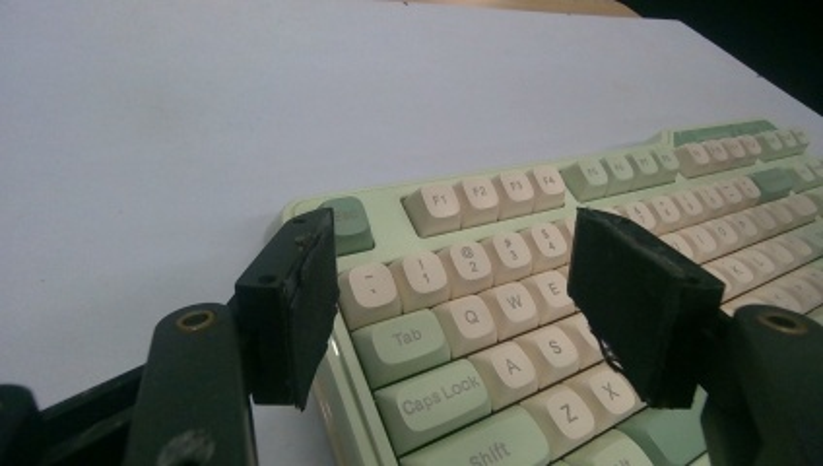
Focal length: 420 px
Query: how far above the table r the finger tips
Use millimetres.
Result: roughly 65 mm
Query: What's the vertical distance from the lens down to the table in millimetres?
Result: roughly 147 mm
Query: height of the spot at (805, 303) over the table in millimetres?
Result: roughly 30 mm
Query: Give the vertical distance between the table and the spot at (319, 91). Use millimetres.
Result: roughly 0 mm
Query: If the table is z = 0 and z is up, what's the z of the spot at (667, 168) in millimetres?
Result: roughly 38 mm
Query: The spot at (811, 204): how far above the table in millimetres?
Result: roughly 33 mm
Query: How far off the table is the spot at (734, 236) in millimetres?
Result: roughly 32 mm
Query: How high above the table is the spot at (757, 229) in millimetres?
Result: roughly 30 mm
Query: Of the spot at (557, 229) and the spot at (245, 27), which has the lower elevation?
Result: the spot at (245, 27)
